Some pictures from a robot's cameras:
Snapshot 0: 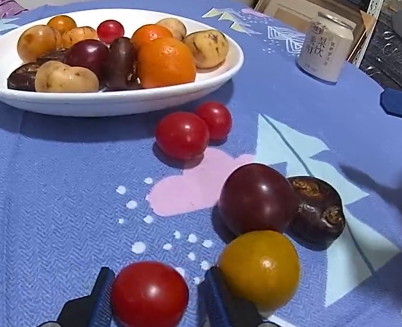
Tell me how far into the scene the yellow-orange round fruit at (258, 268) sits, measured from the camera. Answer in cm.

10.3 centimetres

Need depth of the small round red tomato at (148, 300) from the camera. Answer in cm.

9.3 centimetres

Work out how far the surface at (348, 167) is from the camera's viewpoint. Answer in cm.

22.8 centimetres

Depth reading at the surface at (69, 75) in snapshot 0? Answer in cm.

16.3 centimetres

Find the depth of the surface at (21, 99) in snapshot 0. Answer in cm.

15.4 centimetres

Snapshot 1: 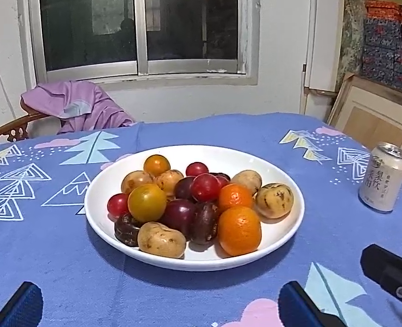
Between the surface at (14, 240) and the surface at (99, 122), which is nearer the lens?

the surface at (14, 240)

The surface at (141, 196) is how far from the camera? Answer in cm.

26.5 centimetres

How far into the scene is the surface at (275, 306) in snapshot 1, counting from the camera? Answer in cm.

23.0 centimetres

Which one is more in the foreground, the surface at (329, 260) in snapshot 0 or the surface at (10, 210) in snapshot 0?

the surface at (10, 210) in snapshot 0

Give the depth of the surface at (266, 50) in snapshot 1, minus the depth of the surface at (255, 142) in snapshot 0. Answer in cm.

121.5 centimetres

